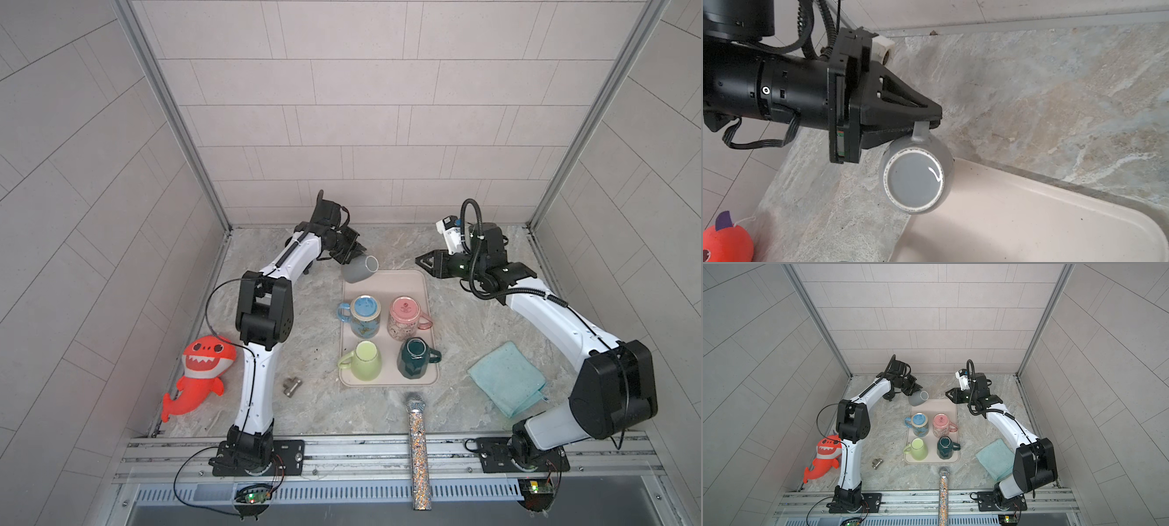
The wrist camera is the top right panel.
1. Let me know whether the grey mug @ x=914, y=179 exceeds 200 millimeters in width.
No
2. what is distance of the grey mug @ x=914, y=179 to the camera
That's 257 millimeters.
